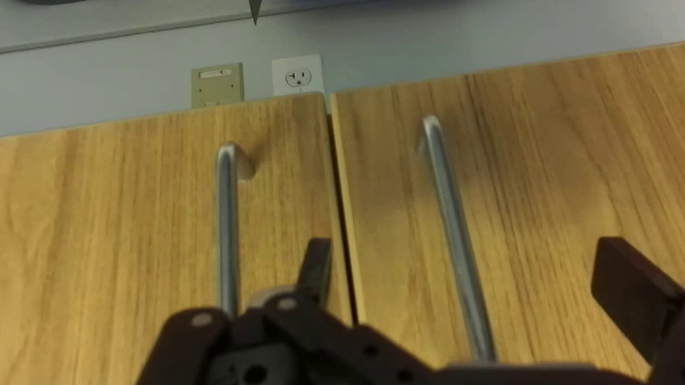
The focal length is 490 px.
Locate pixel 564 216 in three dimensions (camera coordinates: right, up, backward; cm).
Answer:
(8.9, -1.0, -19.2)

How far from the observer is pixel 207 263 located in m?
0.196

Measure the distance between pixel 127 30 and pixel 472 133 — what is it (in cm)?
64.8

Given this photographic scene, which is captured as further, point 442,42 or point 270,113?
point 442,42

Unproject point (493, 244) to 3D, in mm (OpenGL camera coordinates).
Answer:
(60, -21, -190)

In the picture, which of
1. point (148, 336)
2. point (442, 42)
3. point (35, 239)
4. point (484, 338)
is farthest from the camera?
point (442, 42)

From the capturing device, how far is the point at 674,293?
120 millimetres

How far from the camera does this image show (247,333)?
0.114 meters

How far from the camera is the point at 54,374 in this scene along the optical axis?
18.6cm

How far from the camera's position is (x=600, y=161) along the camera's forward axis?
20.0 cm

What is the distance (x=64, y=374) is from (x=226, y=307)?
7.8cm

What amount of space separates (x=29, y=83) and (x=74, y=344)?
641 millimetres

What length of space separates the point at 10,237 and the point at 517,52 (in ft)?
1.981

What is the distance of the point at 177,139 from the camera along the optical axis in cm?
22.0

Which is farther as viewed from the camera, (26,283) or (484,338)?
(26,283)

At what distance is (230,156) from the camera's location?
18.2 centimetres

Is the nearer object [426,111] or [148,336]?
[148,336]

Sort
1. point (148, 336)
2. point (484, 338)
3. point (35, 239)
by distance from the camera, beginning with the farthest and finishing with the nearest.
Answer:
point (35, 239) → point (148, 336) → point (484, 338)

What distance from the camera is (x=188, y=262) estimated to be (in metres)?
0.197

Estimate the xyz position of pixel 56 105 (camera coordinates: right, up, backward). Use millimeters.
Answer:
(-387, 119, -681)

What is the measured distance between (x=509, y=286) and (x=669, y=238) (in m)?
0.066

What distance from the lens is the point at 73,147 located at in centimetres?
22.3

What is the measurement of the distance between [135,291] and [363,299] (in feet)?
0.294
